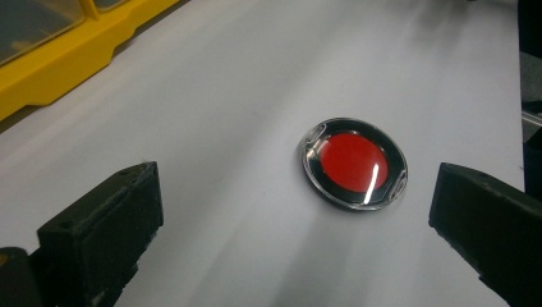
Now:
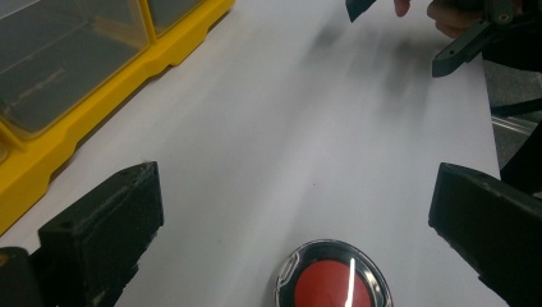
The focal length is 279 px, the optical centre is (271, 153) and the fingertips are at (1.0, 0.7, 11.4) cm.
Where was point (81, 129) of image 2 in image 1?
[141, 16]
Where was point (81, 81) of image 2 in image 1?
out of view
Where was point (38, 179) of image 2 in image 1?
[107, 46]
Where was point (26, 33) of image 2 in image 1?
out of view
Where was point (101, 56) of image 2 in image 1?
out of view
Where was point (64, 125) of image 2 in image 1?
[129, 6]
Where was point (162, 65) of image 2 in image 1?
out of view
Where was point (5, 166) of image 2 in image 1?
[81, 28]
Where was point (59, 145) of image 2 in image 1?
[123, 21]
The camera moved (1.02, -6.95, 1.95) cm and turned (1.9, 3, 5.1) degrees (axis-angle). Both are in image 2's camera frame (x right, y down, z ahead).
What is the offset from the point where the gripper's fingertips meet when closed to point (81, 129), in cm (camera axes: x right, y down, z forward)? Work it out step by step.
Same point in image 1: (141, 16)
Lens distortion: small
Without the rotation = (141, 16) rotated by (-1.9, -3, -5.1) degrees = (113, 37)
Disparity in y = 37 - 129 = -92 px
Pixels from centre = 37 - 153 = -116 px
Depth = (focal length · move down - pixels from centre · move ahead) / disparity = (279 · (-6.95) - (-116) · 1.95) / (-92) = (-1939.05 - (-226.2)) / (-92) = -1712.85 / (-92) = 18.6 cm
Right of the camera = (x - centre x) · depth / focal length = (81 - 271) · 18.6 / 279 = -12.7 cm
Down from the camera = (y - centre y) · depth / focal length = (129 - 153) · 18.6 / 279 = -1.6 cm
From the fingertips = (right, down, depth) - fingertips = (-12.7, -1.6, 18.6) - (1.0, 0.7, 11.4) = (-13.7, -2.3, 7.2) cm
Between the fingers? no
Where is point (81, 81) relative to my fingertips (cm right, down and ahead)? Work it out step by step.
Same point in image 1: out of view, so can't triangulate
Estimated depth ≈ 17.9 cm
Right of the camera ≈ -12.4 cm
Down from the camera ≈ -4.7 cm
From the fingertips = (right, down, depth) - fingertips = (-12.4, -4.7, 17.9) - (1.0, 0.7, 11.4) = (-13.4, -5.4, 6.5) cm
Between the fingers? no
